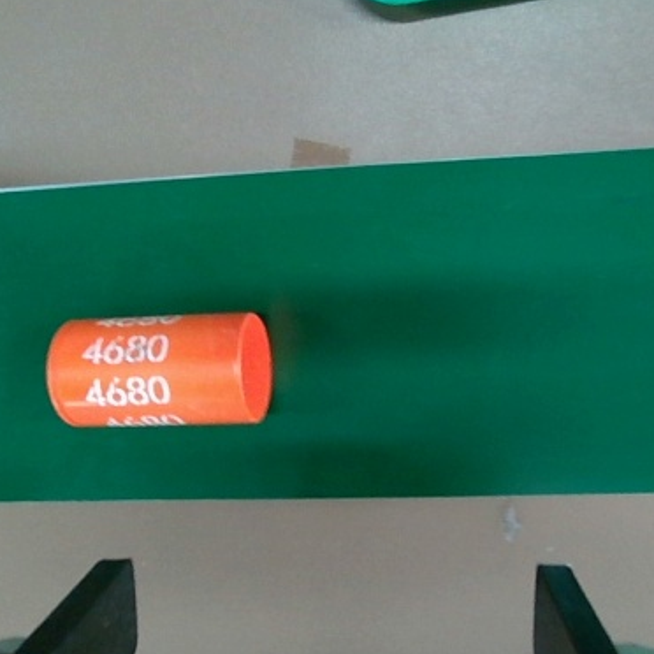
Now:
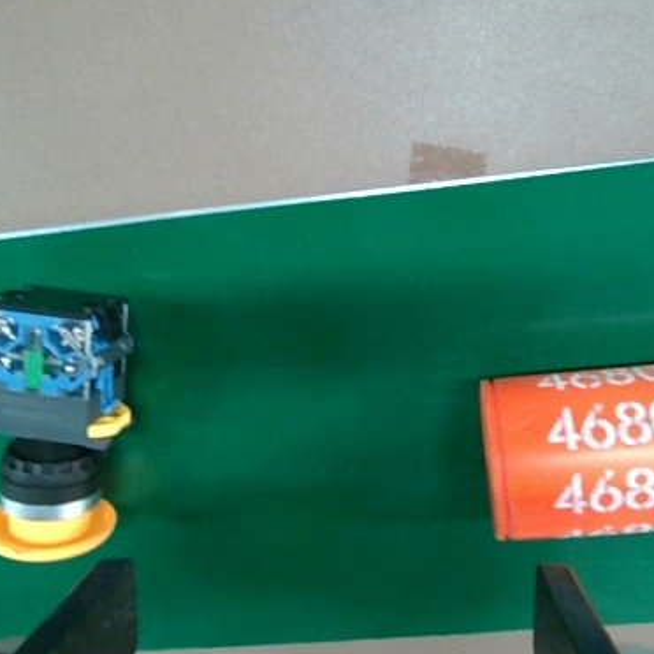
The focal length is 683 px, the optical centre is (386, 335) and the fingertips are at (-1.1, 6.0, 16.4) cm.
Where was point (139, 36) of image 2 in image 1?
[91, 46]
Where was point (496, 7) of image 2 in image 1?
[358, 39]
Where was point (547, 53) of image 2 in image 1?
[396, 75]
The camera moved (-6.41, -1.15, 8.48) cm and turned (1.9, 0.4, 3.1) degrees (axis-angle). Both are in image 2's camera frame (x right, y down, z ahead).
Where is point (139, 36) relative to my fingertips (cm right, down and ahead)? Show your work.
Same point in image 1: (91, 46)
Lens distortion: small
Corrected for the turn = (91, 46) rotated by (-1.9, -0.4, -3.1) degrees = (75, 88)
Disparity in x = 75 - 139 = -64 px
Pixels from centre = 75 - 386 = -311 px
Depth = (focal length · move right - pixels from centre · move ahead) / disparity = (683 · (-6.41) - (-311) · 8.48) / (-64) = (-4378.03 - (-2637.28)) / (-64) = -1740.75 / (-64) = 27.2 cm
Right of the camera = (x - centre x) · depth / focal length = (139 - 386) · 27.2 / 683 = -9.8 cm
Down from the camera = (y - centre y) · depth / focal length = (36 - 335) · 27.2 / 683 = -11.9 cm
Offset = (right, down, depth) - fingertips = (-9.8, -11.9, 27.2) - (-1.1, 6.0, 16.4) = (-8.7, -17.9, 10.8) cm
Between the fingers? no
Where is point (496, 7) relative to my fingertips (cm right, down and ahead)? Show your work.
Same point in image 1: (358, 39)
Lens distortion: small
Corrected for the turn = (358, 39) rotated by (-1.9, -0.4, -3.1) degrees = (338, 67)
Disparity in x = 338 - 496 = -158 px
Pixels from centre = 338 - 386 = -48 px
Depth = (focal length · move right - pixels from centre · move ahead) / disparity = (683 · (-6.41) - (-48) · 8.48) / (-158) = (-4378.03 - (-407.04)) / (-158) = -3970.99 / (-158) = 25.1 cm
Right of the camera = (x - centre x) · depth / focal length = (496 - 386) · 25.1 / 683 = 4.0 cm
Down from the camera = (y - centre y) · depth / focal length = (7 - 335) · 25.1 / 683 = -12.1 cm
Offset = (right, down, depth) - fingertips = (4.0, -12.1, 25.1) - (-1.1, 6.0, 16.4) = (5.1, -18.1, 8.7) cm
Between the fingers? no
